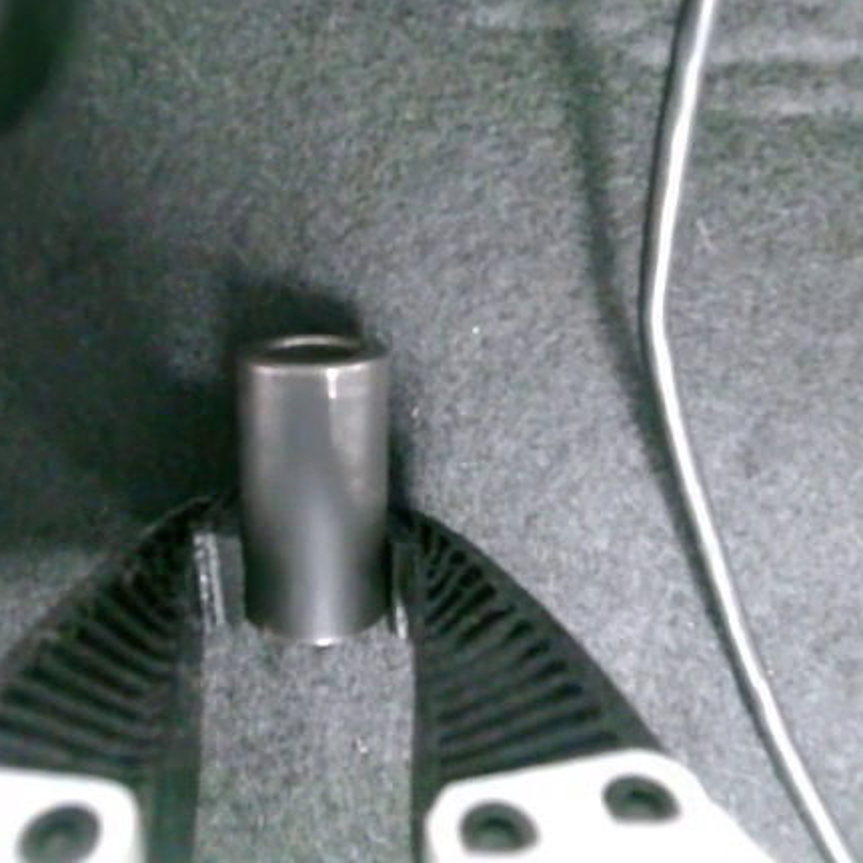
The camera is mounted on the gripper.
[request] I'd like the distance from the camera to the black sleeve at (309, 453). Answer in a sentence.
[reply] The black sleeve at (309, 453) has a depth from the camera of 10.7 cm.
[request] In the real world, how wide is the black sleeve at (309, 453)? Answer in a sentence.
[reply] The black sleeve at (309, 453) is approximately 1.9 cm in width.
